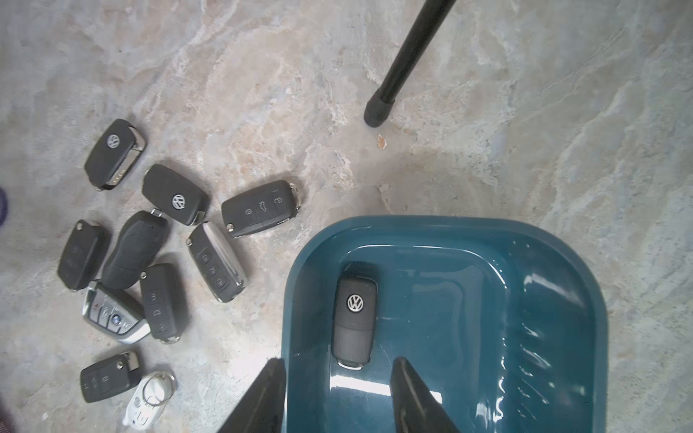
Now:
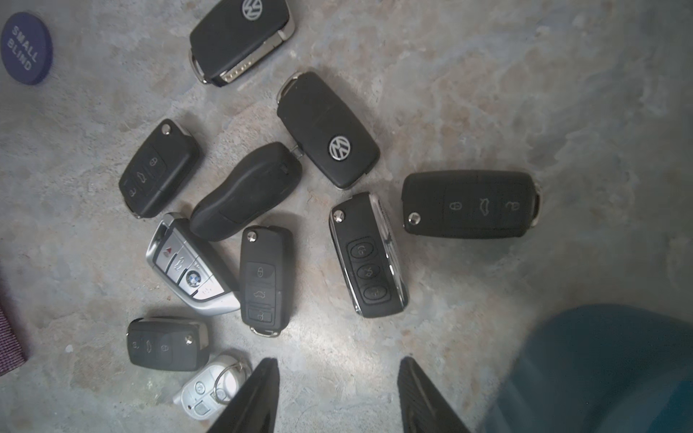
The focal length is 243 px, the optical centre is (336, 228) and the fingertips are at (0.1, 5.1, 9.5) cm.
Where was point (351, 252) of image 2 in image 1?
[200, 261]
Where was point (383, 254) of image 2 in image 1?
[216, 256]
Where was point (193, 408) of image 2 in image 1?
[136, 421]
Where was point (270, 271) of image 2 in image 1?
[159, 293]
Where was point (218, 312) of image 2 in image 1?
[138, 338]
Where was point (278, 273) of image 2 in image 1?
[165, 292]
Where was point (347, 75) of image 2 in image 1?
[182, 158]
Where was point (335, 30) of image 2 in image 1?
[169, 135]
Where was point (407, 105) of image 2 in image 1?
[219, 163]
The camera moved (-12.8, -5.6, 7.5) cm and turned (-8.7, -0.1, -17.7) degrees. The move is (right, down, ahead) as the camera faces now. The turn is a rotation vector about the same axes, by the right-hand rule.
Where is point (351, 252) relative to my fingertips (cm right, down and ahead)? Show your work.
Match in image 1: (200, 261)
Lens distortion: small
Without the rotation = (200, 261) rotated by (8.7, 0.1, 17.7) degrees = (202, 182)
Disparity in x = 202 - 351 = -149 px
Pixels from centre = 202 - 336 = -134 px
Depth = (focal length × move right - pixels from centre × move ahead) / disparity = (243 × (-12.8) - (-134) × 7.5) / (-149) = (-3110.4 - (-1005)) / (-149) = -2105.4 / (-149) = 14.1 cm
Right of the camera = (x - centre x) × depth / focal length = (351 - 336) × 14.1 / 243 = 0.9 cm
Down from the camera = (y - centre y) × depth / focal length = (252 - 228) × 14.1 / 243 = 1.4 cm
Offset = (right, down, depth) - fingertips = (0.9, 1.4, 14.1) - (0.1, 5.1, 9.5) = (0.8, -3.7, 4.6) cm
Between the fingers? no
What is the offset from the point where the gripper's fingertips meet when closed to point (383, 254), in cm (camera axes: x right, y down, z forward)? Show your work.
Match in image 1: (216, 256)
Lens distortion: small
Without the rotation = (216, 256) rotated by (8.7, 0.1, 17.7) degrees = (219, 182)
Disparity in x = 219 - 383 = -164 px
Pixels from centre = 219 - 336 = -117 px
Depth = (focal length × move right - pixels from centre × move ahead) / disparity = (243 × (-12.8) - (-117) × 7.5) / (-164) = (-3110.4 - (-877.5)) / (-164) = -2232.9 / (-164) = 13.6 cm
Right of the camera ≈ 2.6 cm
Down from the camera ≈ 1.3 cm
Offset = (right, down, depth) - fingertips = (2.6, 1.3, 13.6) - (0.1, 5.1, 9.5) = (2.5, -3.8, 4.1) cm
Between the fingers? no
